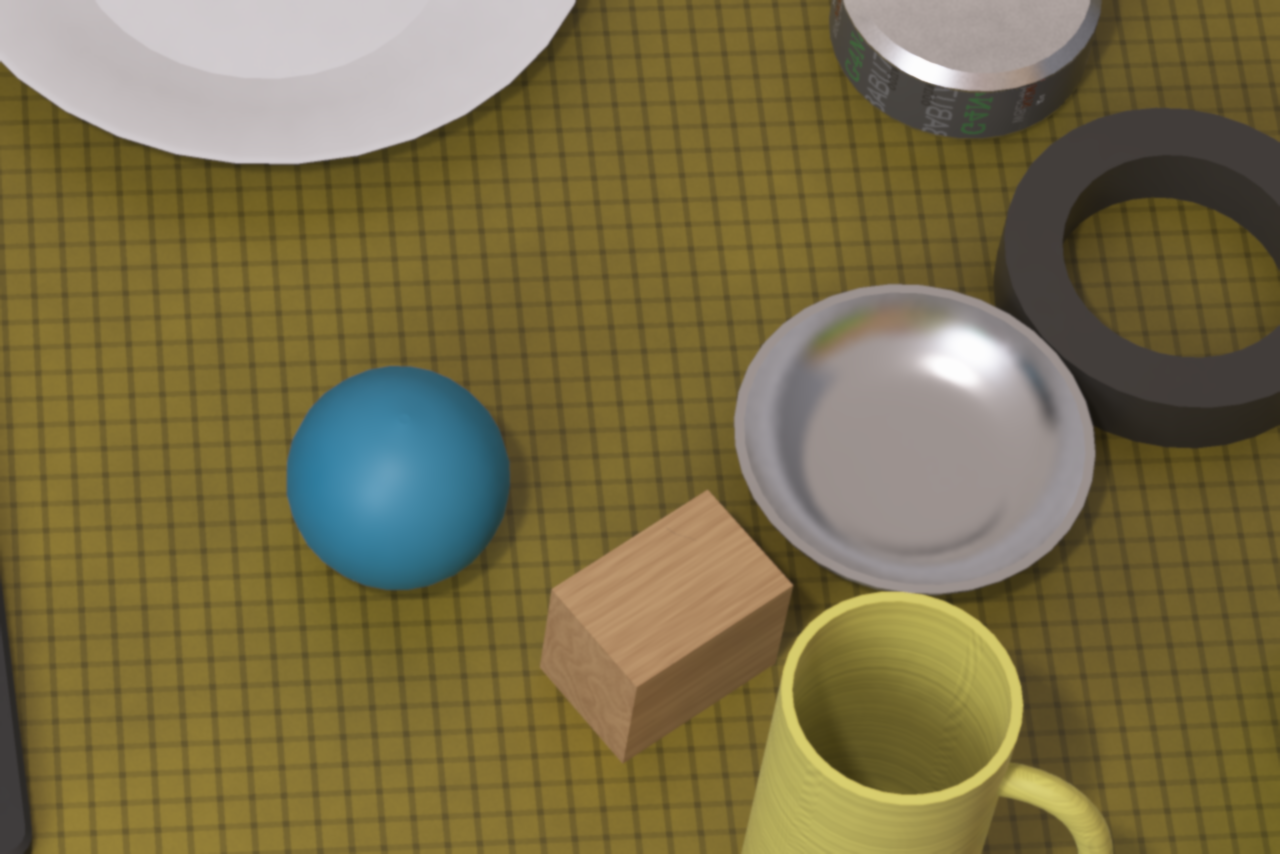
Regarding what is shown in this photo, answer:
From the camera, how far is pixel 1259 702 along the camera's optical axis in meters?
1.643

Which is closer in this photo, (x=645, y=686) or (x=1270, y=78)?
(x=645, y=686)

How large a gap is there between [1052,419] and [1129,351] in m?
0.032

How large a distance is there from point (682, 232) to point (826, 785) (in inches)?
10.99

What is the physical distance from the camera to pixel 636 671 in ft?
5.170

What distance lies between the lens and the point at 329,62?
1.732m

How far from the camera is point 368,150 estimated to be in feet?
5.551

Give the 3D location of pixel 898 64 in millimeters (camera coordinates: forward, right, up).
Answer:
(1718, 82, 115)

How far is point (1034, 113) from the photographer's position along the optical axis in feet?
5.700

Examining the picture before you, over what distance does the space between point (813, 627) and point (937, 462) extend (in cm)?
17.5

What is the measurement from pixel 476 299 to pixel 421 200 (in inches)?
1.59

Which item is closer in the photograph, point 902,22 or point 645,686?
point 645,686

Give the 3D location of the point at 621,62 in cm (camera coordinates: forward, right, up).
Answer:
(174.8, -0.6, 11.7)

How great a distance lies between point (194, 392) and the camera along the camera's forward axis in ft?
5.471

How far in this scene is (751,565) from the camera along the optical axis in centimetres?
159.8

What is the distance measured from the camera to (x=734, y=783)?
5.290ft

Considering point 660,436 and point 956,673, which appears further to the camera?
point 660,436
